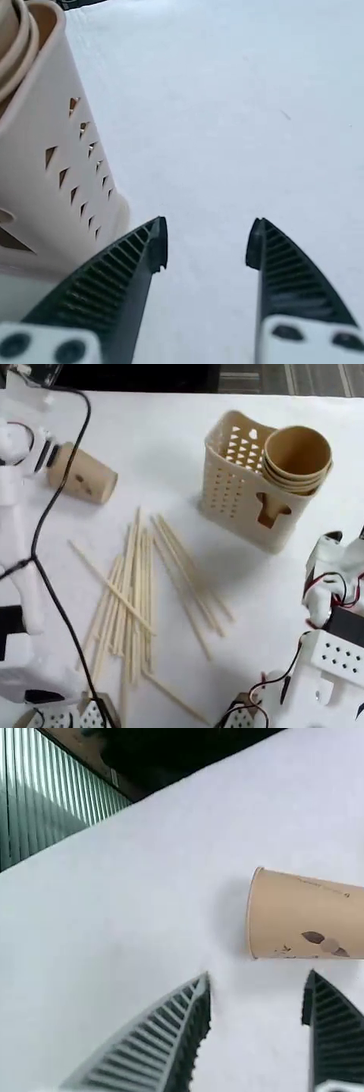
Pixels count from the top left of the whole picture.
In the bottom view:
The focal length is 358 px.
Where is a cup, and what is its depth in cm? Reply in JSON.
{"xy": [312, 916], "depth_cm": 22.5}
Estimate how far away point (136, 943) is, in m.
0.319
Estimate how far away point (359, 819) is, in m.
0.276
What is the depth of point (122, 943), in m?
0.323
